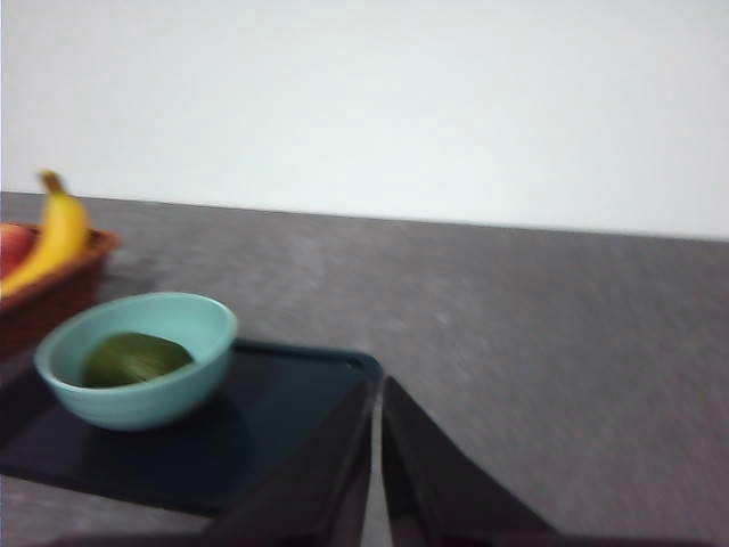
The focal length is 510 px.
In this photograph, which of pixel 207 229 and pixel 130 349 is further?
pixel 207 229

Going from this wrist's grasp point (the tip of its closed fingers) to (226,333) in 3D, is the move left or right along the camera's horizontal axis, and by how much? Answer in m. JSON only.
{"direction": "left", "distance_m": 0.108}

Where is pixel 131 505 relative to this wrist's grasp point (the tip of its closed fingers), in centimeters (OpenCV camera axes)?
(-14.1, 10.5, 17.5)

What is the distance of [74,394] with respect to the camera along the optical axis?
0.303m

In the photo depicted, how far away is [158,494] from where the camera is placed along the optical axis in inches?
11.82

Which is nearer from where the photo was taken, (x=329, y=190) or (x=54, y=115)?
(x=329, y=190)

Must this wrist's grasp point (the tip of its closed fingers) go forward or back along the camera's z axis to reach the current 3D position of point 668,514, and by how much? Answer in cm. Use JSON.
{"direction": "forward", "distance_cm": 16.6}

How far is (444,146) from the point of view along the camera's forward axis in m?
0.688

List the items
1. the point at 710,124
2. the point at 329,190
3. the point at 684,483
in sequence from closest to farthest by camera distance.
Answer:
the point at 684,483 < the point at 710,124 < the point at 329,190

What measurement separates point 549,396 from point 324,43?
51.8cm

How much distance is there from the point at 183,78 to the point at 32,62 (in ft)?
0.826

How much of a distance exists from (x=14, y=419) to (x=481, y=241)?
0.522 meters

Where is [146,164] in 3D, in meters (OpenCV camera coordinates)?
(-0.353, -0.167, 0.802)

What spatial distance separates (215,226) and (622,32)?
0.567 m

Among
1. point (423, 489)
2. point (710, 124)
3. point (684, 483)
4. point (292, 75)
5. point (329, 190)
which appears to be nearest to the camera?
point (423, 489)

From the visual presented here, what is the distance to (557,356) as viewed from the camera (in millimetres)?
432

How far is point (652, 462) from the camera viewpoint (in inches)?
12.82

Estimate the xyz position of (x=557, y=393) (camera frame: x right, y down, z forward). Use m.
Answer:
(0.138, 0.092, 0.388)

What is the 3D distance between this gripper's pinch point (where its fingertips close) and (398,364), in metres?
0.304

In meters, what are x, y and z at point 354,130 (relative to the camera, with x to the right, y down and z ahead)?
(-0.026, -0.195, 0.706)

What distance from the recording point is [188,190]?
2.637 feet

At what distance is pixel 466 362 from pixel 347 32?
1.502ft

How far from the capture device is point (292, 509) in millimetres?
71

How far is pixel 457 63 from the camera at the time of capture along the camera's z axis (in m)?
0.642

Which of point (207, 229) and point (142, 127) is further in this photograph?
point (142, 127)

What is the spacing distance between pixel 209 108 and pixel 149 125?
0.105 metres

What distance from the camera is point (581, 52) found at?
60.8 centimetres
